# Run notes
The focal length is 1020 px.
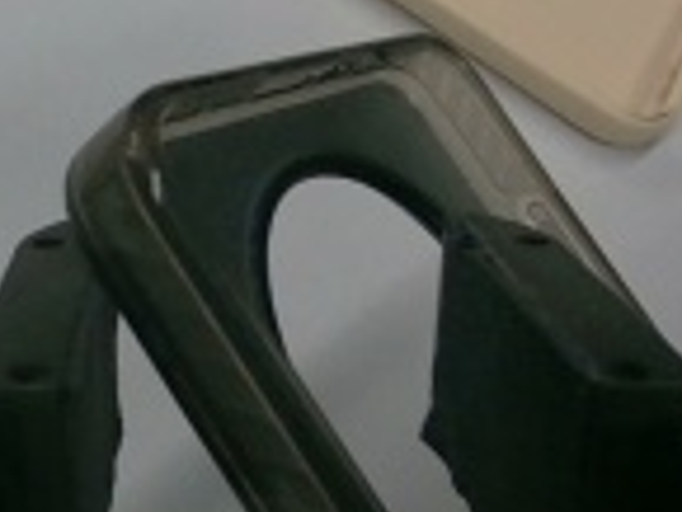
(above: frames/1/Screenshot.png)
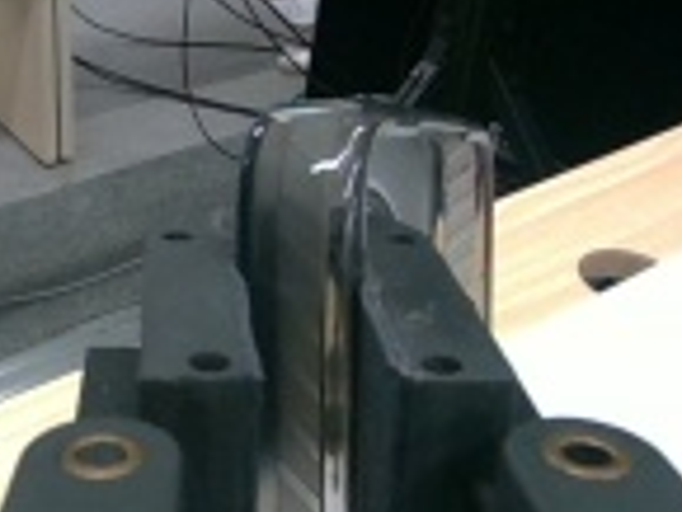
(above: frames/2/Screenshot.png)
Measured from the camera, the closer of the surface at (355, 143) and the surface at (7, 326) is the surface at (355, 143).
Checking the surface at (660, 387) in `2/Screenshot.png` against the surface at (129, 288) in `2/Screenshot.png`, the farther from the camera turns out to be the surface at (129, 288) in `2/Screenshot.png`.
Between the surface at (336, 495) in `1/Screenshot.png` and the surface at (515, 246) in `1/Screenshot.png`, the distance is 2.9 cm.
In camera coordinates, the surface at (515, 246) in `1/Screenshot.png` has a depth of 9.9 cm.
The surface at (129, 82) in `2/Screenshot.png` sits 203.7 cm from the camera.
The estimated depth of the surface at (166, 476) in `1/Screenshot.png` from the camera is 20.0 cm.
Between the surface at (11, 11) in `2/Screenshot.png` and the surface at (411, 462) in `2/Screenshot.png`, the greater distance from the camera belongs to the surface at (11, 11) in `2/Screenshot.png`.
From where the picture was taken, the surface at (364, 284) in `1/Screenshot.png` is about 22.9 cm away.
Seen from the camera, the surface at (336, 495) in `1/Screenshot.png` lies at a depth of 8.6 cm.
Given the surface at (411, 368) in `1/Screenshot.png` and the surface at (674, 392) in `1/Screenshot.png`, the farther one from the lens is the surface at (411, 368) in `1/Screenshot.png`.
